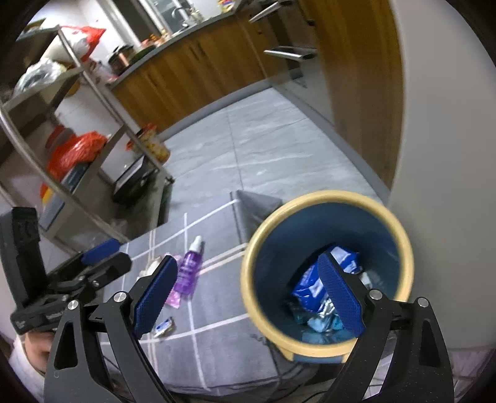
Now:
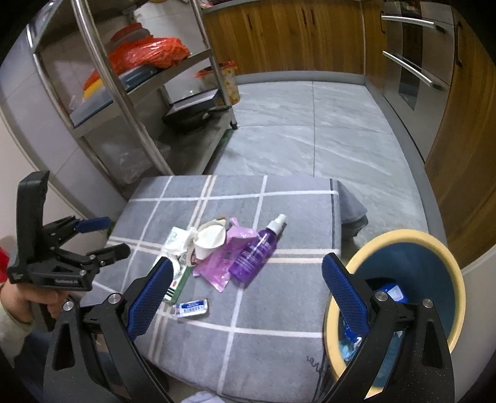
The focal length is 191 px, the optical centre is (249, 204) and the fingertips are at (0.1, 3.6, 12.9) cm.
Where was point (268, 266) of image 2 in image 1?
[201, 277]
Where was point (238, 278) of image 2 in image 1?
[185, 293]
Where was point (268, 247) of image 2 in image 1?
[193, 263]
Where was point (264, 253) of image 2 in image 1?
[193, 268]
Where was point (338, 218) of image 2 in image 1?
[242, 218]
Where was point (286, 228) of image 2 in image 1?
[205, 245]
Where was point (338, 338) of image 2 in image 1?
[261, 314]
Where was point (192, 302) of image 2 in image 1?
[162, 322]
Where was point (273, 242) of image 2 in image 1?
[198, 258]
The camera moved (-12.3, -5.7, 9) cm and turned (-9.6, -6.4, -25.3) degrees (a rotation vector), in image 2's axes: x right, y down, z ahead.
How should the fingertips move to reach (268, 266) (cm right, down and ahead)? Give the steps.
Match in image 1: (201, 277)
Lens distortion: too large to triangulate
Estimated depth ≈ 28.2 cm
Right of the camera ≈ 3.0 cm
Down from the camera ≈ 9.6 cm
From the fingertips = (right, down, depth) − fingertips = (3.0, 9.6, 28.2) − (0.1, 3.6, 12.9) = (2.9, 6.0, 15.3) cm
Is that point where the fingertips would close? no
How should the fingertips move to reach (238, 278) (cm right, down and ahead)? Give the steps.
Match in image 1: (185, 293)
Lens distortion: too large to triangulate
Estimated depth ≈ 26.0 cm
Right of the camera ≈ -1.5 cm
Down from the camera ≈ 10.6 cm
From the fingertips = (right, down, depth) − fingertips = (-1.5, 10.6, 26.0) − (0.1, 3.6, 12.9) = (-1.6, 7.0, 13.1) cm
Is that point where the fingertips would close? no
